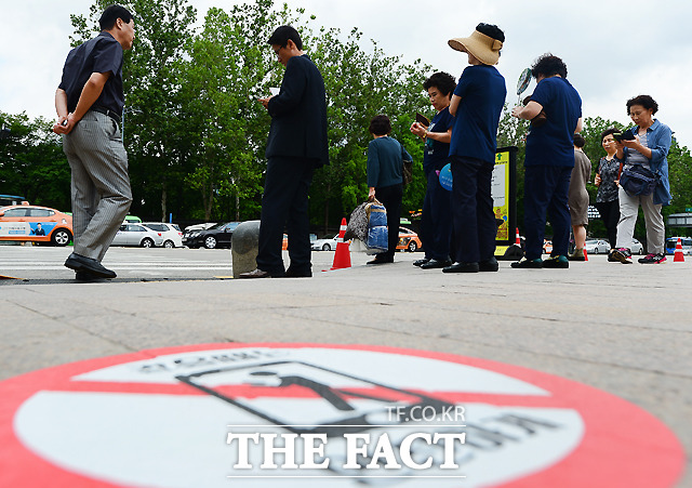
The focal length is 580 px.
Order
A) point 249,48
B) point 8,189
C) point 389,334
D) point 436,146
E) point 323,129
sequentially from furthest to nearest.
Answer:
point 8,189, point 249,48, point 436,146, point 323,129, point 389,334

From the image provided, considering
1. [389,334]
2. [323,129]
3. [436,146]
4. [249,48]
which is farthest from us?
[249,48]

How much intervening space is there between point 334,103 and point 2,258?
96.9ft

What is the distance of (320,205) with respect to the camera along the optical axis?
157ft

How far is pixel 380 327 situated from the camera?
1.93 metres

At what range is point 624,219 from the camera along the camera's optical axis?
297 inches

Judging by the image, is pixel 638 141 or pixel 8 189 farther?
pixel 8 189

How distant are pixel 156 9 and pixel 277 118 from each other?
122ft

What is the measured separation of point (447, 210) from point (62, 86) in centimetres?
399

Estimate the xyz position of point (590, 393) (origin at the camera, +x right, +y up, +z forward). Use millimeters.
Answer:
(458, -279, 1092)

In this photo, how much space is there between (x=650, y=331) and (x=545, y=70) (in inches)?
201

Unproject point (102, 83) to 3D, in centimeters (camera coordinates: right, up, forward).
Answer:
(-175, 115, 419)

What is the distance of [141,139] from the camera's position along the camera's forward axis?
1495 inches

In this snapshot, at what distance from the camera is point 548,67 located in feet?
20.7

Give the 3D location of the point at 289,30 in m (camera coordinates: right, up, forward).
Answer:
(-0.49, 1.84, 5.05)

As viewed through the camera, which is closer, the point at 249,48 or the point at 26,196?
the point at 249,48

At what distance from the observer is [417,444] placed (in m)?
0.80

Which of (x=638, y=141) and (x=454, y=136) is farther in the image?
(x=638, y=141)

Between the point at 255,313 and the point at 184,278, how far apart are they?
2.98m

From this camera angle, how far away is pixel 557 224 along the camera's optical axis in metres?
6.30

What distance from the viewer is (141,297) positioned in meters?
2.85

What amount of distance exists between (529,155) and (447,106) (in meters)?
1.25

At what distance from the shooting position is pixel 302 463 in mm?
739
